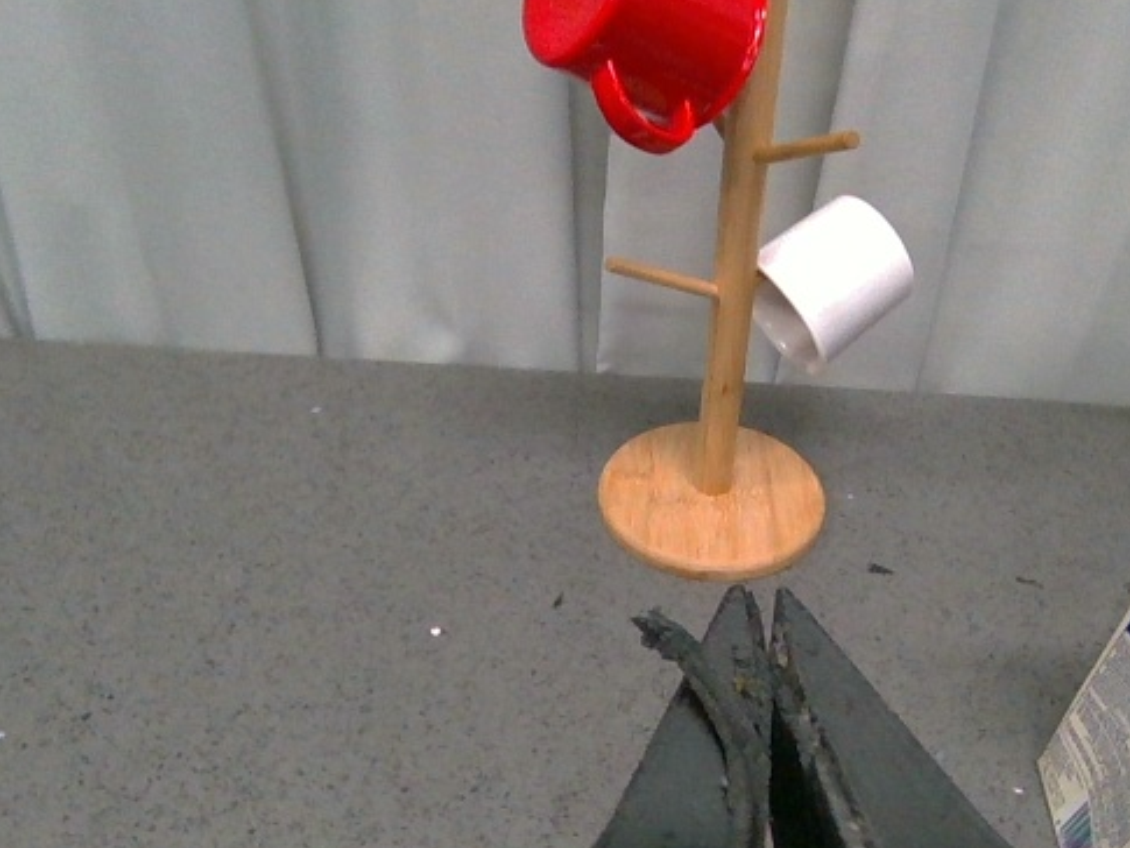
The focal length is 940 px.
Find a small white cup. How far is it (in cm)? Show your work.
Location: (839, 266)
Edges: (763, 333), (889, 225)
Span in the image = √((889 − 763)² + (333 − 225)²) = 166 px
Physical span ≈ 8.8 cm
Distance from the camera = focal length × physical span / span in the image = 940 × 8.8 / 166 = 49.8 cm
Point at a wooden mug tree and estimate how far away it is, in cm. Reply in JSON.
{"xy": [711, 499], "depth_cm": 53.2}
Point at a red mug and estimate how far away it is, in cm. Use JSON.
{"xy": [639, 5], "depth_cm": 33.1}
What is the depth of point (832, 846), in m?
0.070
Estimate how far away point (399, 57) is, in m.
0.542
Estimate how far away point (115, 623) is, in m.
0.448
